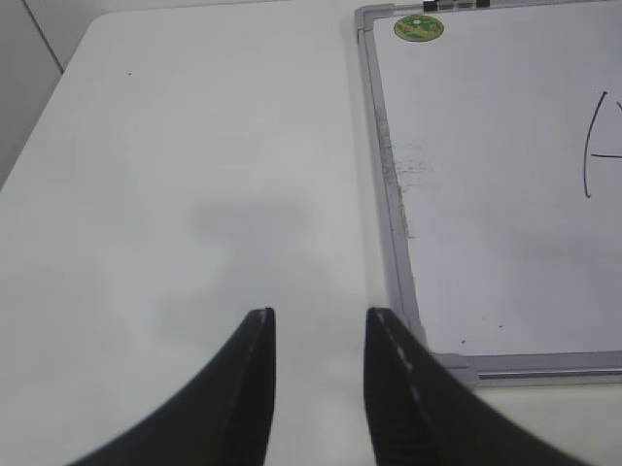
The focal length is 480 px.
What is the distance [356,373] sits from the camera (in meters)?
0.31

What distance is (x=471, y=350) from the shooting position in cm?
30.6

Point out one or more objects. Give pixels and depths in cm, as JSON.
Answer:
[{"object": "board", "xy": [505, 194], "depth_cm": 38.0}]

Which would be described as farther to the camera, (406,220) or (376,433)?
(406,220)

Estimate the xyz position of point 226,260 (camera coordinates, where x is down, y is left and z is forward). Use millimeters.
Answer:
(34, 65, 370)

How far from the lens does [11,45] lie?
568 millimetres

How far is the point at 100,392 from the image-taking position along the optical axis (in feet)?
1.03

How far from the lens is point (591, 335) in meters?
0.31

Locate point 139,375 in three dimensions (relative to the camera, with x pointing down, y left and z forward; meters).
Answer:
(0.105, 0.113, 0.318)

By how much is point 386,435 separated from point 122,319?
29.3 cm

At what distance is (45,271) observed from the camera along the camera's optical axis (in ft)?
1.23

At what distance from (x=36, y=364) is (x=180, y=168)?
0.19 meters

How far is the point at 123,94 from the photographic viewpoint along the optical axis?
0.51 metres

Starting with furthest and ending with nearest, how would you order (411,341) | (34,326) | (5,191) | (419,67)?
(419,67), (5,191), (34,326), (411,341)

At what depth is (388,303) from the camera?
0.34 metres

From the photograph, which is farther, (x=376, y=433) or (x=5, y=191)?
(x=5, y=191)

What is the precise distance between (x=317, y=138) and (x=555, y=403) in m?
0.28

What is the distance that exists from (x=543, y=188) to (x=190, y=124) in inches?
12.73
